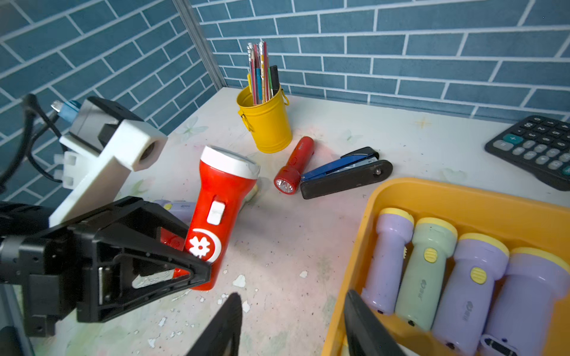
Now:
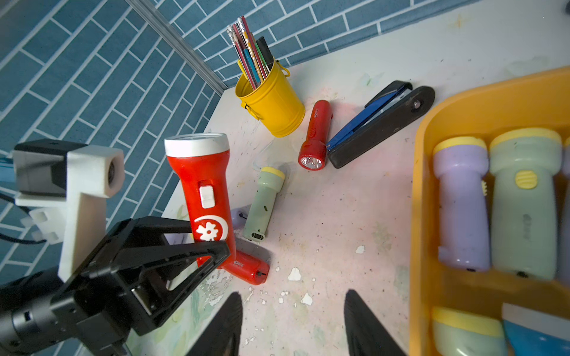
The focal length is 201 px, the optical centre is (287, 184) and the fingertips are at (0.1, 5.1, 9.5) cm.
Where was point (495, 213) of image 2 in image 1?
[407, 273]
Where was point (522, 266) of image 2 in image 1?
[412, 317]
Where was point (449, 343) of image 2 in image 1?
out of view
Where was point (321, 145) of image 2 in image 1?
[297, 174]
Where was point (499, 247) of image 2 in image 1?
[402, 299]
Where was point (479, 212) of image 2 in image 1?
[397, 269]
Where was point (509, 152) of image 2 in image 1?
[426, 232]
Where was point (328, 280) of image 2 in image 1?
[269, 294]
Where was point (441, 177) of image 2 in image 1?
[379, 234]
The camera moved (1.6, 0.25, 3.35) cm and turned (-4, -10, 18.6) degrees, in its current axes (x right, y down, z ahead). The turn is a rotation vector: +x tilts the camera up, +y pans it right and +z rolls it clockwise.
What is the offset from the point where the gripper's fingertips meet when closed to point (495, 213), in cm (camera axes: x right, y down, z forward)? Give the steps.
Match in image 1: (407, 273)
Lens distortion: small, but non-square pixels can throw off triangulation
Depth by eye ≈ 17.9 cm
Right of the camera ≈ 18.7 cm
Down from the camera ≈ 2.4 cm
From the fingertips = (right, down, depth) - fingertips = (18.7, 2.4, 17.9) - (0.1, 5.1, 9.5) = (18.6, -2.7, 8.4) cm
Would the fingertips close on that exact spot? no
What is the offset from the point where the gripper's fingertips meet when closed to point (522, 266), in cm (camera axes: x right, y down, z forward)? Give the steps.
Match in image 1: (412, 317)
Lens distortion: small, but non-square pixels can throw off triangulation
Depth by eye ≈ 15.7 cm
Right of the camera ≈ 18.5 cm
Down from the camera ≈ 6.0 cm
From the fingertips = (right, down, depth) - fingertips = (18.5, 6.0, 15.7) - (0.1, 5.1, 9.5) = (18.4, 0.9, 6.2) cm
Would the fingertips close on that exact spot? no
